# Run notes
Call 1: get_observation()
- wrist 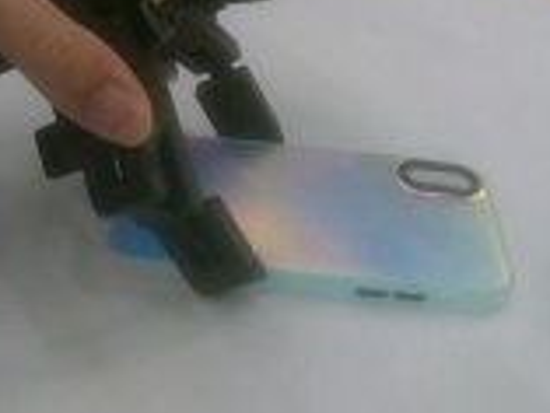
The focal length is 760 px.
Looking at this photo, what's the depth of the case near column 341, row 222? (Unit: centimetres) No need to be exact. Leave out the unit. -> 30
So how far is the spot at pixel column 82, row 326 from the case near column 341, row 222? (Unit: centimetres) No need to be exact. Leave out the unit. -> 11
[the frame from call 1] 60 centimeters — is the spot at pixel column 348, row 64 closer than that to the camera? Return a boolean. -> true
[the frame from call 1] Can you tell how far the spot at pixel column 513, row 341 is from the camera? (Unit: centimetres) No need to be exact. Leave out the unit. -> 26
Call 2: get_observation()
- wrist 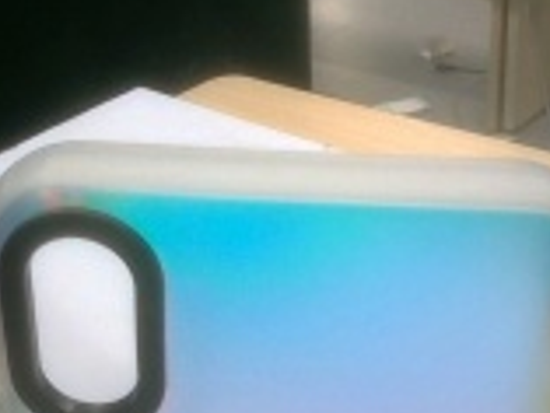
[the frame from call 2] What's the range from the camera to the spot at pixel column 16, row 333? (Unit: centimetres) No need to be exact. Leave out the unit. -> 8
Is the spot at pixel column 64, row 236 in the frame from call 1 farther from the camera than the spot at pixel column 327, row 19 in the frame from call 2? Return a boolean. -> false
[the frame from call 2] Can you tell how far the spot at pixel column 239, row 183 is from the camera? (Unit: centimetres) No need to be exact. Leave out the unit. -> 7
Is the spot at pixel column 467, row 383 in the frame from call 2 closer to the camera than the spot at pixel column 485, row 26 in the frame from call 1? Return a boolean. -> true
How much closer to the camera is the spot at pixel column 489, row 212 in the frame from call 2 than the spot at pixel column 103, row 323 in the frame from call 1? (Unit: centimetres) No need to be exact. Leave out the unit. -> 18
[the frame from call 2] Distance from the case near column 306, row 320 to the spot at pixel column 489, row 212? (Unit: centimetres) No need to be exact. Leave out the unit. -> 2
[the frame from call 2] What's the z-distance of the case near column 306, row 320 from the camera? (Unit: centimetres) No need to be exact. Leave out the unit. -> 8
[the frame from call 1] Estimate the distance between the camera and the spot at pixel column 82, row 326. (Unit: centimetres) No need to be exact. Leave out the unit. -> 25
